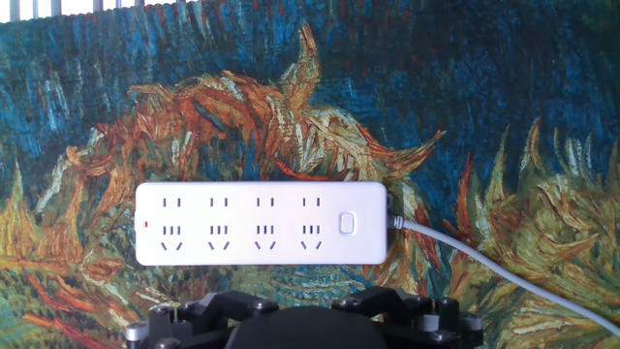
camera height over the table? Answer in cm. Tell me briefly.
The camera is 43 centimetres above the table.
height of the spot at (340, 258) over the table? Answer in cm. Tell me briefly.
Relative to the table, the height of the spot at (340, 258) is 3 centimetres.
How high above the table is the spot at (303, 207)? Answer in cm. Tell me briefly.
The spot at (303, 207) is 3 centimetres above the table.
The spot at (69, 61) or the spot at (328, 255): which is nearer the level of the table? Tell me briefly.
The one that's lower is the spot at (69, 61).
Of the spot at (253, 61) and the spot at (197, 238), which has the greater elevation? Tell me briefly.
The one that's higher is the spot at (197, 238).
